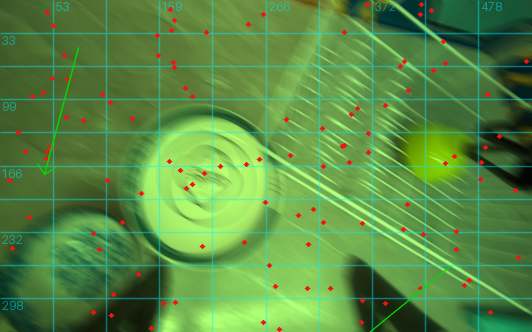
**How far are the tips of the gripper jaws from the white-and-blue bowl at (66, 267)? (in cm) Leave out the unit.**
27.6

